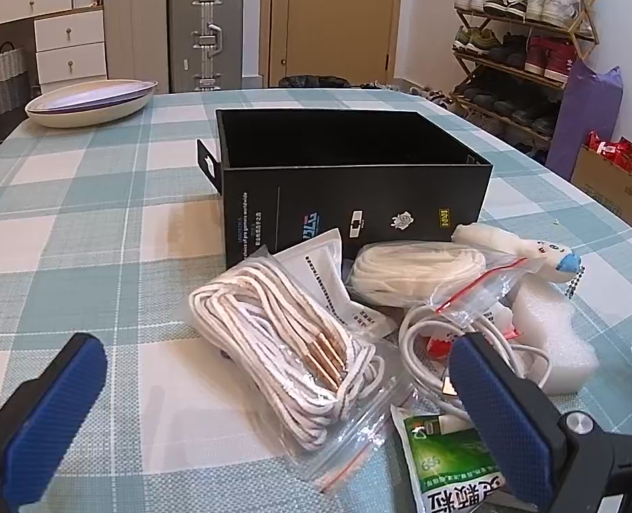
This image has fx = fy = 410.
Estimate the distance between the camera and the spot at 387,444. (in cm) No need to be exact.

Looks like 17 cm.

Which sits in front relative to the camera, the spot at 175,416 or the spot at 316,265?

The spot at 175,416 is the nearer one.

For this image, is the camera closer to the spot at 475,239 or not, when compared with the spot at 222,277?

No

